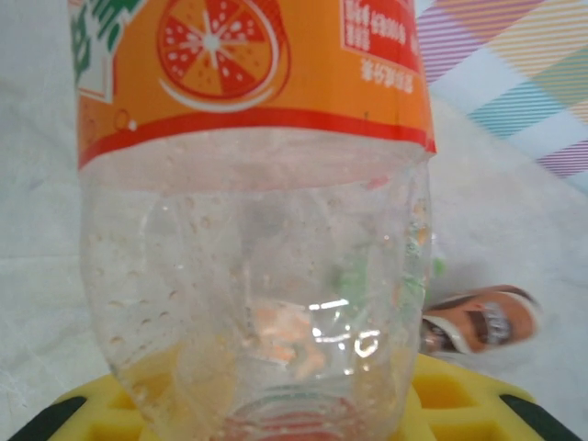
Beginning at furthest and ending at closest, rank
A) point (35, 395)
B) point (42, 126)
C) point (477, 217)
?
point (477, 217) > point (42, 126) > point (35, 395)

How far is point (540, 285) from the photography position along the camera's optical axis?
0.486m

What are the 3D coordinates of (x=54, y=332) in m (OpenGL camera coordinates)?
(-0.138, -0.065, -0.211)

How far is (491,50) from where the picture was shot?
427mm

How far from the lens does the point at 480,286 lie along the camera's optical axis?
422mm

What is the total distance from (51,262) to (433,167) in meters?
0.399

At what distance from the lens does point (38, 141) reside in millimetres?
234

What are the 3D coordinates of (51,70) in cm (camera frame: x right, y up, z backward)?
(-16.6, 10.6, -25.0)

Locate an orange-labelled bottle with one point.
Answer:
(257,211)

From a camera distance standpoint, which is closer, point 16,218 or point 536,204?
point 16,218

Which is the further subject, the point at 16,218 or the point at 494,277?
the point at 494,277

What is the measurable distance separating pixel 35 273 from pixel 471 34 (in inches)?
19.00

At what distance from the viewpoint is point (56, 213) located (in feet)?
0.747

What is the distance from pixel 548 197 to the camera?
565 millimetres

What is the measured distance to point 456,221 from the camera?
0.430 meters

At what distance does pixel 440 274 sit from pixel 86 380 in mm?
340

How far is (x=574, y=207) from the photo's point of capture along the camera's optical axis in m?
0.603

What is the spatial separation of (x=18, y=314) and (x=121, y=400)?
0.629 feet
